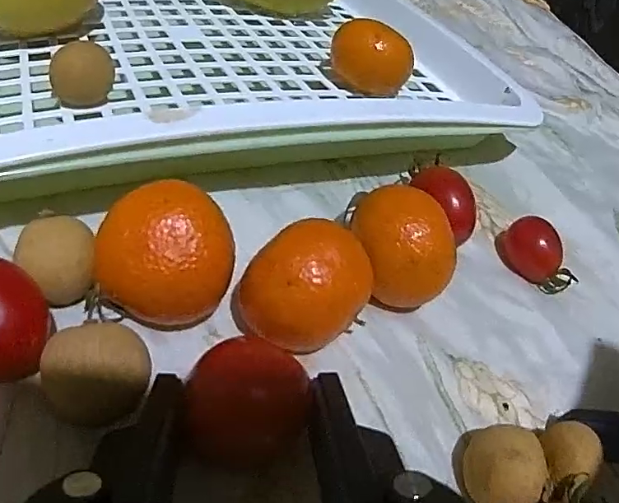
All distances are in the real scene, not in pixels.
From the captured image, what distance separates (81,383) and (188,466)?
32mm

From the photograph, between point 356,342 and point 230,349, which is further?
point 356,342

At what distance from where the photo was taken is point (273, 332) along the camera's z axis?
5.19 inches

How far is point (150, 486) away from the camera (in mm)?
77

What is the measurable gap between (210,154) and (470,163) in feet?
0.461

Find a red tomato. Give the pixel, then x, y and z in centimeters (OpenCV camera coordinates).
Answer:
(248, 398), at (-1.2, 3.1, 10.4)

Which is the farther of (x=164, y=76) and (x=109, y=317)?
(x=164, y=76)

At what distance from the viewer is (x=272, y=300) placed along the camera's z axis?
0.421ft

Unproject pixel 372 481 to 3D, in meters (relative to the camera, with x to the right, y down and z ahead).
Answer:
(0.012, 0.040, 0.082)

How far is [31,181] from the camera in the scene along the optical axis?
135 millimetres

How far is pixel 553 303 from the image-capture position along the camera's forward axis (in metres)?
0.192

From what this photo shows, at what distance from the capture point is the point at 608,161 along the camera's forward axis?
30.6cm

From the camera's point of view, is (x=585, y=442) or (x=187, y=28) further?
(x=187, y=28)

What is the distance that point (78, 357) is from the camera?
0.346 feet

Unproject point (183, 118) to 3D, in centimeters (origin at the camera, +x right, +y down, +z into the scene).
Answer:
(-3.7, -4.0, 14.5)

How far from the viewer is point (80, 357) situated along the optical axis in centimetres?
10.6

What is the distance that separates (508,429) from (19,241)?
5.70 inches

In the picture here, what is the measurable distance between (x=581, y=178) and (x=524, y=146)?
0.134 feet
